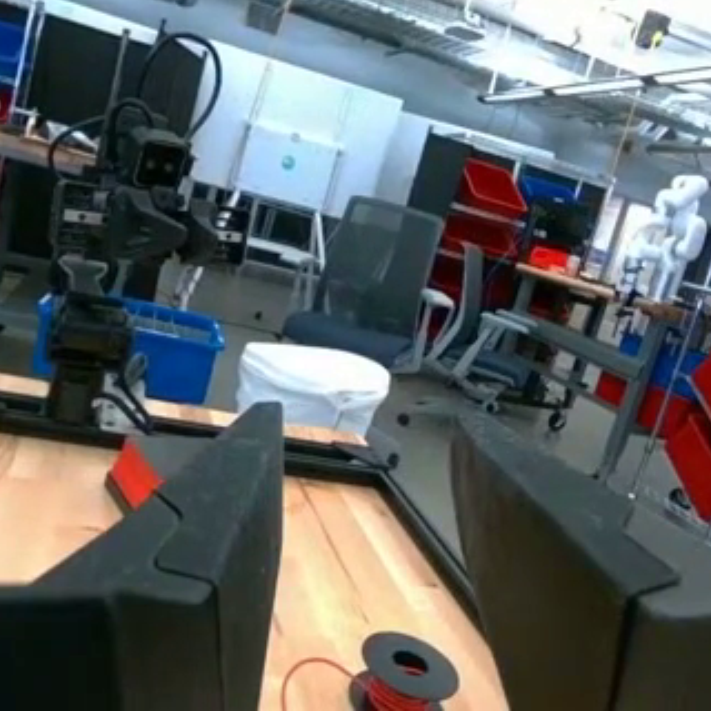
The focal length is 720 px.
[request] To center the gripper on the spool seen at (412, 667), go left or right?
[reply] Should be right.
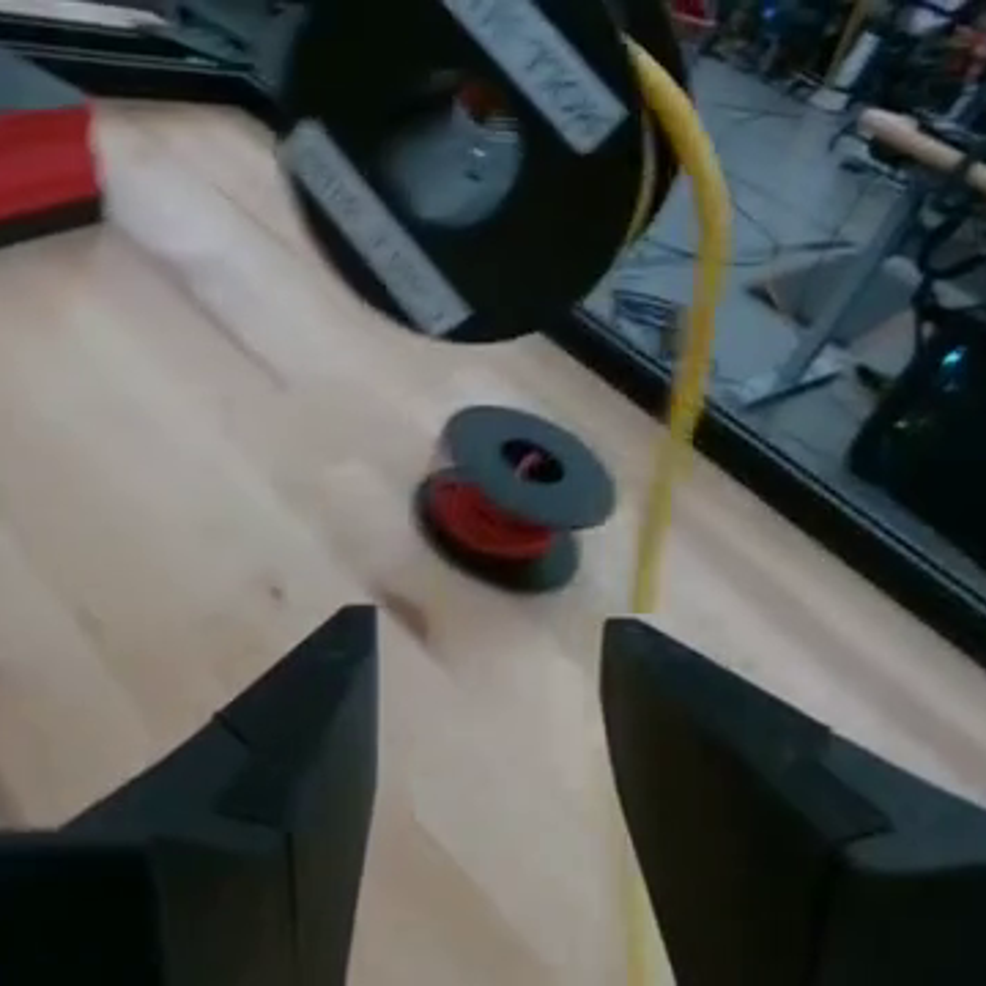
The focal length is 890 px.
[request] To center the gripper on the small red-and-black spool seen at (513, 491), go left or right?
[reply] Should be right.
